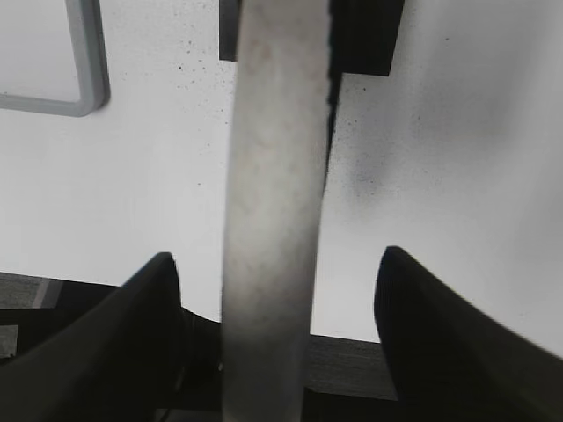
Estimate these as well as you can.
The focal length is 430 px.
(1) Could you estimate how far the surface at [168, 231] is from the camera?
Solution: Approximately 10.3 inches.
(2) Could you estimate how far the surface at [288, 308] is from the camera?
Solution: Approximately 3.3 inches.
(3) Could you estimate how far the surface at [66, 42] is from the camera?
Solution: Approximately 7.8 inches.
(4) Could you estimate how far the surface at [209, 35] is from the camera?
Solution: Approximately 7.7 inches.
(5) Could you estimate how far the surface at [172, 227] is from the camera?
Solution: Approximately 10.3 inches.
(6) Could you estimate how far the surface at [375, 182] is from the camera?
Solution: Approximately 9.1 inches.
